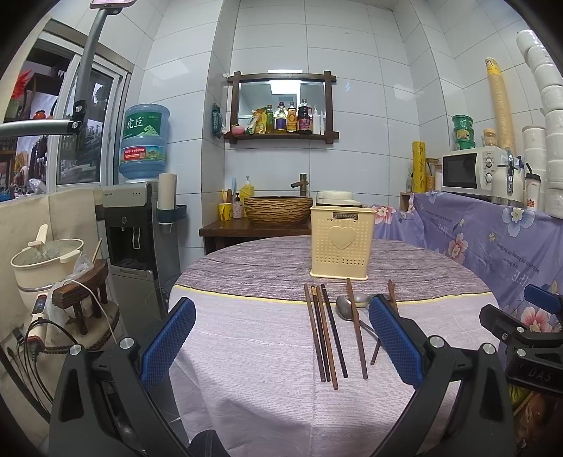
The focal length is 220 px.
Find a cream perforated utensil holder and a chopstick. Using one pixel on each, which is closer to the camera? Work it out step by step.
Cream perforated utensil holder: at (341, 230), depth ≈ 44.0 cm
Chopstick: at (308, 297), depth ≈ 38.2 cm
Depths: 38.2 < 44.0
Closer to the camera: chopstick
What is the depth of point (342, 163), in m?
1.40
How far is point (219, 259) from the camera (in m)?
0.58
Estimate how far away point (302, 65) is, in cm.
123.4
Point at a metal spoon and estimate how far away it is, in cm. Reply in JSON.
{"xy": [343, 303], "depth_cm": 32.9}
